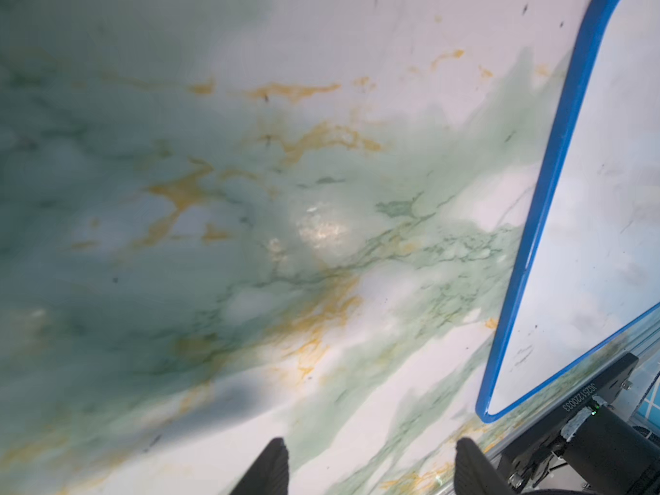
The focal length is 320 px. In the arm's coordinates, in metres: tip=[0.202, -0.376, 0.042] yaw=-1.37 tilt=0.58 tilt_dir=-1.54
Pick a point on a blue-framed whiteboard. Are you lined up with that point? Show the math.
Blue-framed whiteboard: pixel (628, 211)
Going straight down, the gripper lands at: (326, 392)
Error right in the picture: about 0.182 m
Error up in the picture: about 0.024 m
Picture right, in the arm's axes = (cos(yaw), sin(yaw)) = (cos(-1.37), sin(-1.37)) = (0.199, -0.980)
Picture up, in the arm's axes = (-sin(yaw), cos(yaw)) = (0.980, 0.199)
Move = error right * picture right + error up * picture up = 0.182 * (0.199, -0.980) + 0.024 * (0.980, 0.199) = (0.060, -0.174) m
Goal = tip + move = (0.202, -0.376) + (0.060, -0.174) = (0.262, -0.550) m
Length of the move = sqrt(0.060^2 + (-0.174)^2) = 0.184 m
Lined up (within 0.02 m)? 0.184 >= 0.02, so no
